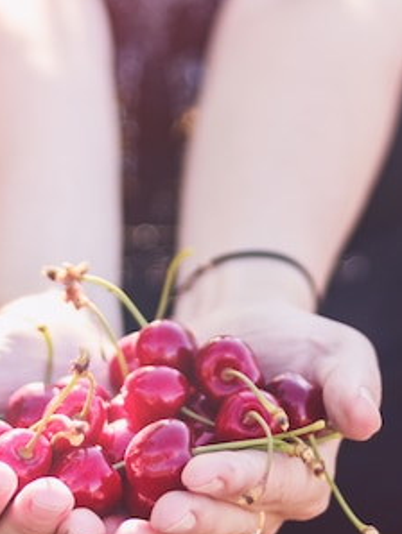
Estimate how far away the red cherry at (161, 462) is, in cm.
88.7
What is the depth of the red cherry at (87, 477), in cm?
89.1
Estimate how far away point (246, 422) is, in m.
0.90
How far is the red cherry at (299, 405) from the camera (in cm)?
90.6
